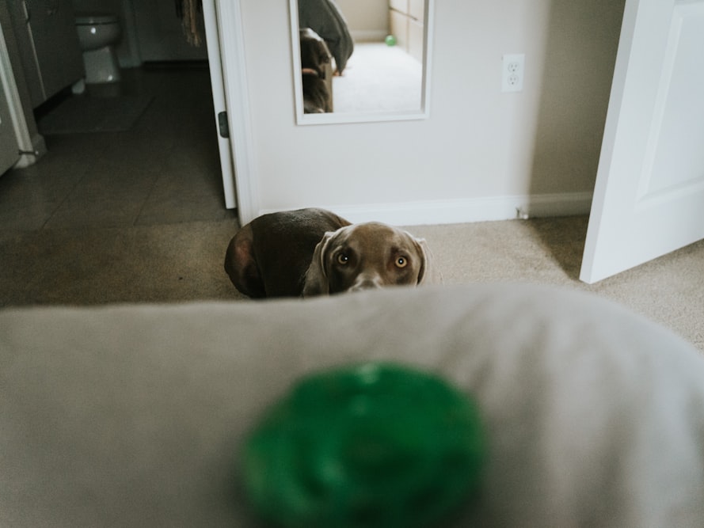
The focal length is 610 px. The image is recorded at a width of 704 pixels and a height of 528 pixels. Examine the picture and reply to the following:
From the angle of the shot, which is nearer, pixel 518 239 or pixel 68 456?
pixel 68 456

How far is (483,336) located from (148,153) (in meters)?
3.13

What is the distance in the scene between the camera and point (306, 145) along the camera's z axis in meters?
2.29

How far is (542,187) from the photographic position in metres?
2.46

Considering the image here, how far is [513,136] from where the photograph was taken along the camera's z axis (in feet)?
7.72

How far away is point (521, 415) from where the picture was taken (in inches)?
15.5

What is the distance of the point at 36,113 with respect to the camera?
397 centimetres

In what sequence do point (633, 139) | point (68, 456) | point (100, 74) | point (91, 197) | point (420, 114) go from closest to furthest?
point (68, 456)
point (633, 139)
point (420, 114)
point (91, 197)
point (100, 74)

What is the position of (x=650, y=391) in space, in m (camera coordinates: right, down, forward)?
(0.20, 0.09, 0.41)

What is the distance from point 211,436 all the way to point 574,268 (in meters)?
1.90

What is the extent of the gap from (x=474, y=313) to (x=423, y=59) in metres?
1.91

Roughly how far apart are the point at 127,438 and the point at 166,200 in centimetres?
245

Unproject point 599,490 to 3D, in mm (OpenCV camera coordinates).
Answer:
(157, 143, 388)

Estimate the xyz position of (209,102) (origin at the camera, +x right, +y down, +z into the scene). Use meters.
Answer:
(-0.98, -1.11, 4.23)

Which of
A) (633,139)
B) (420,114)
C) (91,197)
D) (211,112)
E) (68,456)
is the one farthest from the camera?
(211,112)

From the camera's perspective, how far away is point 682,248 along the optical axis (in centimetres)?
218

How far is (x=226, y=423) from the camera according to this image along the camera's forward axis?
1.27 feet

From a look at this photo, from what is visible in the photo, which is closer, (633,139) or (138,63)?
(633,139)

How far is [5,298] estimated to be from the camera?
196 cm

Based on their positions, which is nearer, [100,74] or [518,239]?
[518,239]

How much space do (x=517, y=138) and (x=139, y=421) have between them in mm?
2189

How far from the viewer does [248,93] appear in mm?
2179

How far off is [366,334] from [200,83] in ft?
15.7
